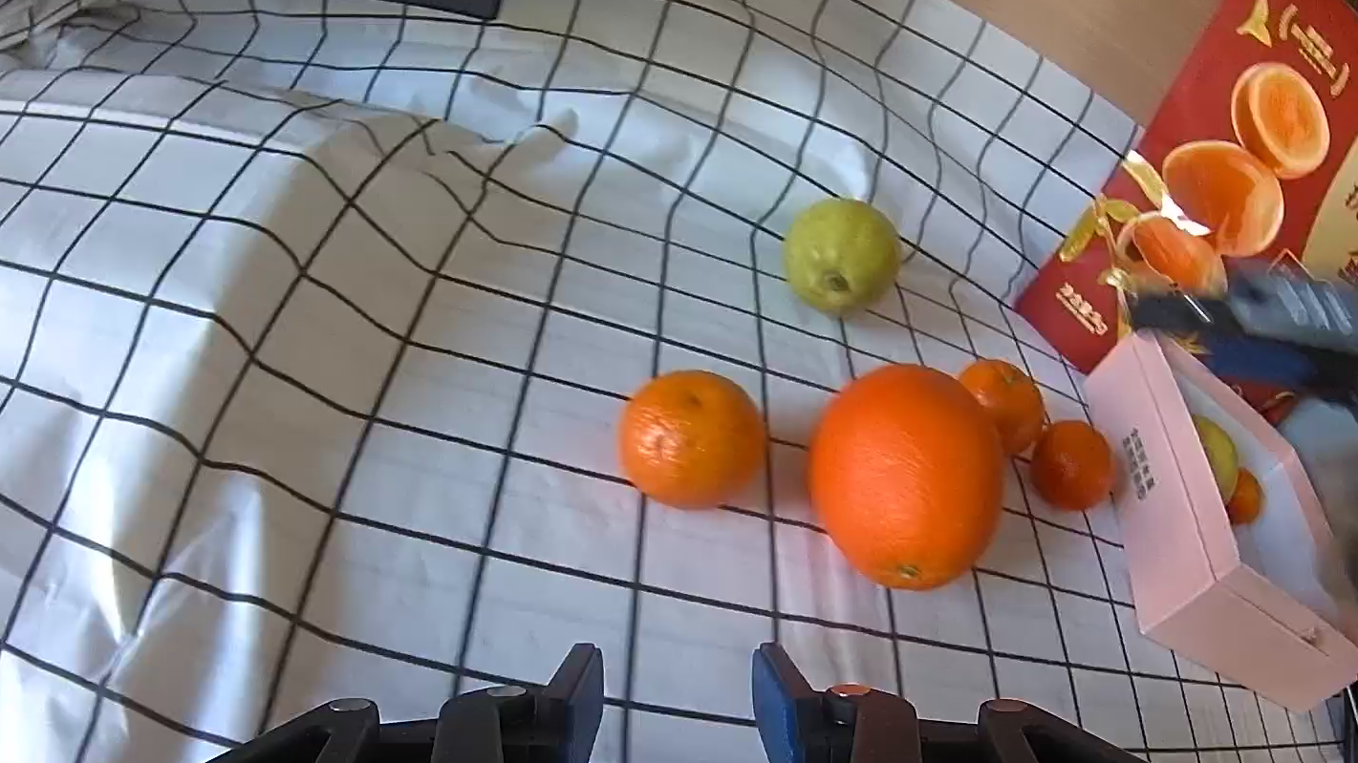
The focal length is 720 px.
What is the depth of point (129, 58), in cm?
25.9
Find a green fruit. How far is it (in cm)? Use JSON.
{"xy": [839, 246], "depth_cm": 30.7}
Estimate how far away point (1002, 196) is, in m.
0.43
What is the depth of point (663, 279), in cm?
32.1
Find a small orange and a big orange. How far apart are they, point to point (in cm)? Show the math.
Small orange: at (690, 432), depth ≈ 21.8 cm
Big orange: at (908, 462), depth ≈ 21.2 cm
Offset across the image ≈ 6.8 cm
Depth offset = 21.8 - 21.2 = 0.6 cm
Distance = √(offset across the image² + depth offset²) = √(6.8² + 0.6²) = 6.8 cm
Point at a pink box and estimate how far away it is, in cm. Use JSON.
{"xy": [1242, 600], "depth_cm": 25.9}
